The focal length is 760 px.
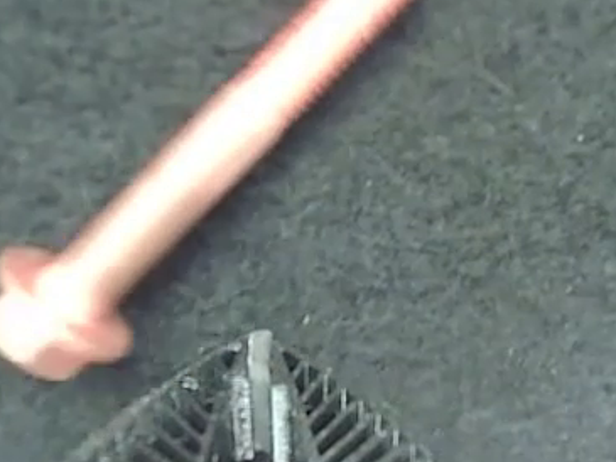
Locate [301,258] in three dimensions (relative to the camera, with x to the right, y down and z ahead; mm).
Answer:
(-1, 4, 115)

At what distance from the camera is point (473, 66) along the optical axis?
10.7 cm

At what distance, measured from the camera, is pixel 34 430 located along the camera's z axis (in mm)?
121

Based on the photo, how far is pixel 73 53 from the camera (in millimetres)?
105

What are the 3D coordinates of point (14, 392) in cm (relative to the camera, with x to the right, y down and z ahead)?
(-4.5, 2.5, 11.9)

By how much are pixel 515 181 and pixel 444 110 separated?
0.015 metres

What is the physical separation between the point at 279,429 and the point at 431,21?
0.062m

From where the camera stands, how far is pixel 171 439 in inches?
3.95

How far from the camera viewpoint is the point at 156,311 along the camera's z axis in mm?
116

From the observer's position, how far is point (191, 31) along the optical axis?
0.105m

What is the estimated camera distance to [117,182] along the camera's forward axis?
0.110m

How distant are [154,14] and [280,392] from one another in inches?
2.18

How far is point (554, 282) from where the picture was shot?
117 millimetres

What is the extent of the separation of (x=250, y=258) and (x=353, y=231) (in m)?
0.016

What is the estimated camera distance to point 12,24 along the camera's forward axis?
4.08 inches

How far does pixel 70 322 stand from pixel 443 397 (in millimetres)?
59

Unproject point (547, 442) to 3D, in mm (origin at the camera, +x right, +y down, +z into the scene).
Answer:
(41, 36, 126)

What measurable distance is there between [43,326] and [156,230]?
19mm
